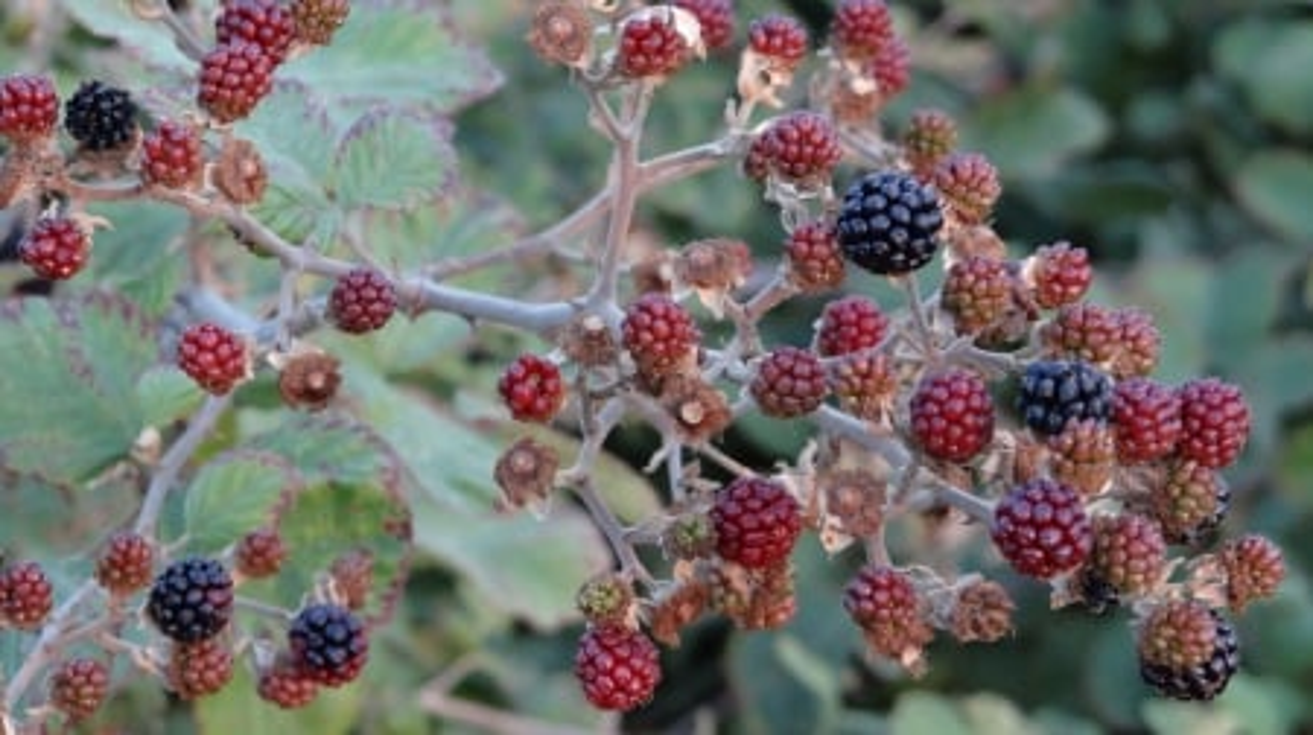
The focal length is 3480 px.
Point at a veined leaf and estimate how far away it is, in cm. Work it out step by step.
Position in the image: (392, 161)
Opposite edges: (334, 173), (453, 153)
Span in the image = sqrt((453 - 334)^2 + (173 - 153)^2) = 121 px
Physical span: about 2.1 cm
Distance from the camera = focal length * physical span / span in the image = 3480 * 2.1 / 121 = 60.4 cm
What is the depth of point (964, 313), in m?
0.509
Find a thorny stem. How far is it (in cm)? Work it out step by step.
Position in the image: (620, 196)
Opposite edges: (599, 307), (637, 88)
Span in the image = sqrt((637 - 599)^2 + (307 - 88)^2) = 222 px
Physical span: about 3.4 cm
Distance from the camera = focal length * physical span / span in the image = 3480 * 3.4 / 222 = 53.3 cm
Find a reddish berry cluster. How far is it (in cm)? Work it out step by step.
Position in the image: (795, 150)
Opposite edges: (745, 158), (838, 141)
Span in the image = sqrt((838 - 745)^2 + (158 - 141)^2) = 95 px
Physical span: about 1.4 cm
Distance from the camera = focal length * physical span / span in the image = 3480 * 1.4 / 95 = 51.3 cm
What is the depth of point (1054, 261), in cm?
51.6
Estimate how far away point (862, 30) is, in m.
0.579
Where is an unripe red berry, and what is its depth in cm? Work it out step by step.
Position in the image: (1043, 529)
Opposite edges: (1008, 494), (1081, 564)
Span in the image = sqrt((1081 - 1008)^2 + (564 - 494)^2) = 101 px
Physical span: about 1.4 cm
Distance from the camera = focal length * physical span / span in the image = 3480 * 1.4 / 101 = 48.2 cm
